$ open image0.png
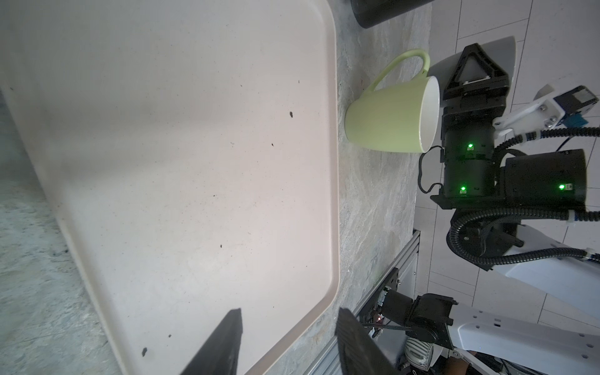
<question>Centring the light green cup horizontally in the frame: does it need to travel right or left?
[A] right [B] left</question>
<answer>B</answer>
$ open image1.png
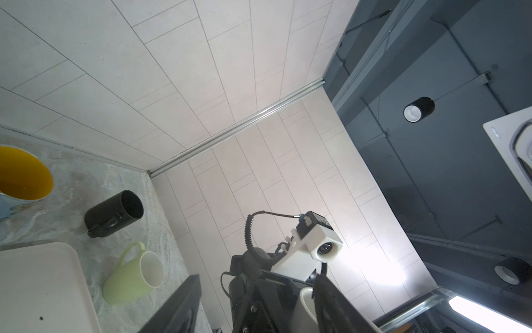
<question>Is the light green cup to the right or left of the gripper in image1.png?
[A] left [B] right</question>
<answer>A</answer>
